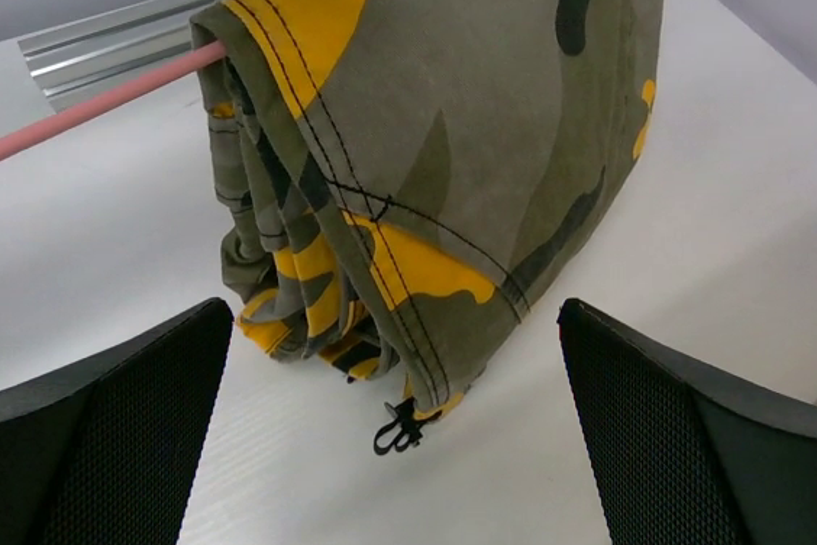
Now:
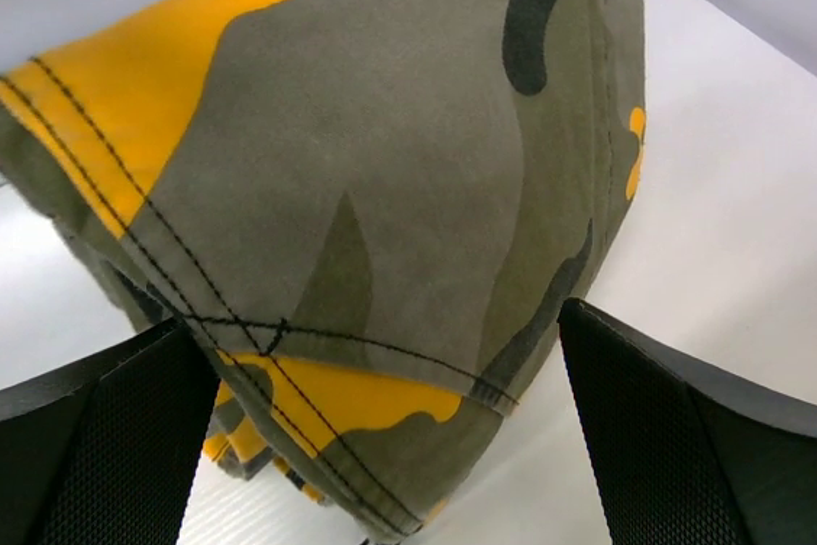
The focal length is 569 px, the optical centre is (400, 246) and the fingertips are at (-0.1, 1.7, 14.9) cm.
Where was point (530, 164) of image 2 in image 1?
[566, 111]
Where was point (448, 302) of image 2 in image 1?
[497, 207]
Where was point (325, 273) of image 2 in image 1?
[421, 166]
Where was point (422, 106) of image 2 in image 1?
[497, 52]
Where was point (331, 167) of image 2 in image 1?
[433, 89]
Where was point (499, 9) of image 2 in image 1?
out of view
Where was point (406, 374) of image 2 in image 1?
[461, 256]
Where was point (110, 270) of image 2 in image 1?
[258, 154]
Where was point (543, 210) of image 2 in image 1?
[570, 150]
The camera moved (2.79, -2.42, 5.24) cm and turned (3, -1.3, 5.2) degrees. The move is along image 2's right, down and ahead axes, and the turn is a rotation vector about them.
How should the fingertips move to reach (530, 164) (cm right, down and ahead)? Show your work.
Same point in image 1: (566, 111)
Lens distortion: small
With the camera's turn undone = (566, 111) rotated by (-3, 1.3, -5.2) degrees = (567, 126)
Parallax in y = 126 - 164 = -38 px
Pixels from centre = 126 - 246 = -120 px
Depth = (focal length × move down - pixels from centre × move ahead) / parallax = (569 × (-2.42) - (-120) × 5.24) / (-38) = (-1376.98 - (-628.8)) / (-38) = -748.18 / (-38) = 19.7 cm
Right of the camera = (x - centre x) × depth / focal length = (530 - 400) × 19.7 / 569 = 4.5 cm
Down from the camera = (y - centre y) × depth / focal length = (164 - 246) × 19.7 / 569 = -2.8 cm
Offset = (right, down, depth) - fingertips = (4.5, -2.8, 19.7) - (-0.1, 1.7, 14.9) = (4.6, -4.5, 4.8) cm
Would the fingertips close on that exact spot? no
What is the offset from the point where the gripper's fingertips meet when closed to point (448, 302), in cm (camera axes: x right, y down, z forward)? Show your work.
Same point in image 1: (497, 207)
Lens distortion: small
With the camera's turn undone = (497, 207) rotated by (-3, 1.3, -5.2) degrees = (507, 227)
Parallax in y = 227 - 302 = -75 px
Pixels from centre = 227 - 246 = -19 px
Depth = (focal length × move down - pixels from centre × move ahead) / parallax = (569 × (-2.42) - (-19) × 5.24) / (-75) = (-1376.98 - (-99.56)) / (-75) = -1277.42 / (-75) = 17.0 cm
Right of the camera = (x - centre x) × depth / focal length = (448 - 400) × 17.0 / 569 = 1.4 cm
Down from the camera = (y - centre y) × depth / focal length = (302 - 246) × 17.0 / 569 = 1.7 cm
Offset = (right, down, depth) - fingertips = (1.4, 1.7, 17.0) - (-0.1, 1.7, 14.9) = (1.5, 0.0, 2.1) cm
Would the fingertips close on that exact spot? maybe
